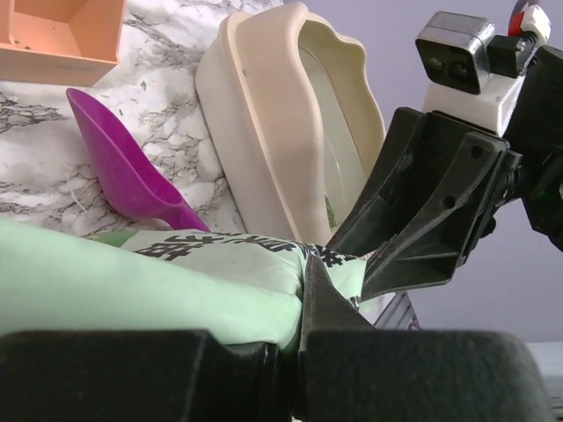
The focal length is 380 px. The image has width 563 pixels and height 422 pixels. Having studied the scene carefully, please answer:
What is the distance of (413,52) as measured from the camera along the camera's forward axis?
2.388ft

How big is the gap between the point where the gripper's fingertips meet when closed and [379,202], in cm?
11.3

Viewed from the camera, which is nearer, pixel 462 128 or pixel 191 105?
pixel 462 128

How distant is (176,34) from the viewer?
1.621ft

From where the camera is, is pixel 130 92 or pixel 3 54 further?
pixel 130 92

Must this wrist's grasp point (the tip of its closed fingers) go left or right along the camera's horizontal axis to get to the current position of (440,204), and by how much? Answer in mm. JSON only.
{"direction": "right", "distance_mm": 85}

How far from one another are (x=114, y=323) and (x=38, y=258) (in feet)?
0.05

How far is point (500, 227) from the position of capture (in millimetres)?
699

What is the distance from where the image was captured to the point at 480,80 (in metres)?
0.21

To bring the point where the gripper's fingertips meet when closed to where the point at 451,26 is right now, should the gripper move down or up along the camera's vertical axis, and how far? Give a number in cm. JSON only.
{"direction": "up", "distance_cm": 12.7}

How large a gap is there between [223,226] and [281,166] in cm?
10.0

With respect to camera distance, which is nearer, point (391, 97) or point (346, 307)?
point (346, 307)

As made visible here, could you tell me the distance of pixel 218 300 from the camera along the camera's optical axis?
0.07m

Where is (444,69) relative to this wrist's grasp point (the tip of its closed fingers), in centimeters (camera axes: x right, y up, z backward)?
(8.9, 10.6, -7.0)

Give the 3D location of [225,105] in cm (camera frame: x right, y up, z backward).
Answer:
(-6.2, 11.9, -44.0)

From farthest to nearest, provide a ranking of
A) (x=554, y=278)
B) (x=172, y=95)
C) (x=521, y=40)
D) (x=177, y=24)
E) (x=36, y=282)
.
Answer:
1. (x=554, y=278)
2. (x=177, y=24)
3. (x=172, y=95)
4. (x=521, y=40)
5. (x=36, y=282)

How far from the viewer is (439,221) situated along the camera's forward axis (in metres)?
0.22

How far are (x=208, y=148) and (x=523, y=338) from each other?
27.61 inches

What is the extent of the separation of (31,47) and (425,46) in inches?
12.46

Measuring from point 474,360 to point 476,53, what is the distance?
213 mm

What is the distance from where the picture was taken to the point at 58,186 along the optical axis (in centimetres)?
31.8

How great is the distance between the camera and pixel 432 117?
0.24 metres

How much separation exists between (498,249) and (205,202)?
584 millimetres

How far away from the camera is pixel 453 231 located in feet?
0.76

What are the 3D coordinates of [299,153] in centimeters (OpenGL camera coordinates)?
(2.0, 6.1, -40.3)

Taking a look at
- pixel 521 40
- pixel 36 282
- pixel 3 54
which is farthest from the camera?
pixel 3 54

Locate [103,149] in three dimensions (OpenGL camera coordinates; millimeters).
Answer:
(-132, 46, -298)
